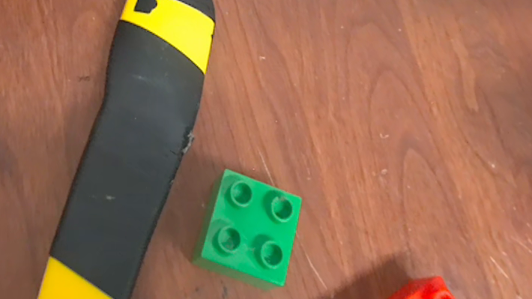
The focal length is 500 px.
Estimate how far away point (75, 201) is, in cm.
17.3
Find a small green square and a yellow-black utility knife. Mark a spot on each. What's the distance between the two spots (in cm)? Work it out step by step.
Small green square: pixel (249, 234), depth ≈ 18.1 cm
Yellow-black utility knife: pixel (138, 140), depth ≈ 18.4 cm
Offset in the image plane ≈ 5.1 cm
Depth offset = 18.4 − 18.1 = 0.3 cm
Distance = √(offset in the image plane² + depth offset²) = √(5.1² + 0.3²) = 5.1 cm
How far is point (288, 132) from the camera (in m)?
0.220
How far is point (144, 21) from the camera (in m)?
0.201
